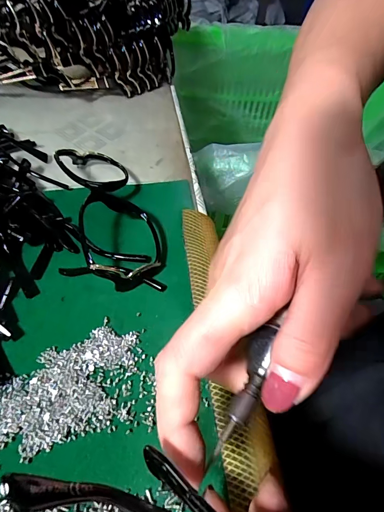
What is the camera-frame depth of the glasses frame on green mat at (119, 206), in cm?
26.3
